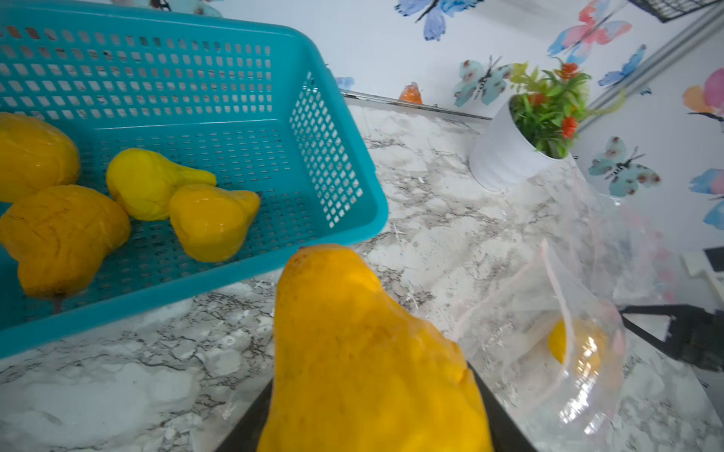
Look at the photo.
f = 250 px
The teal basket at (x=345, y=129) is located 0.234m from the end effector's fingertips.
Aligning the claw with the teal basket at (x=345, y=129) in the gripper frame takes 0.021m left and 0.056m up.
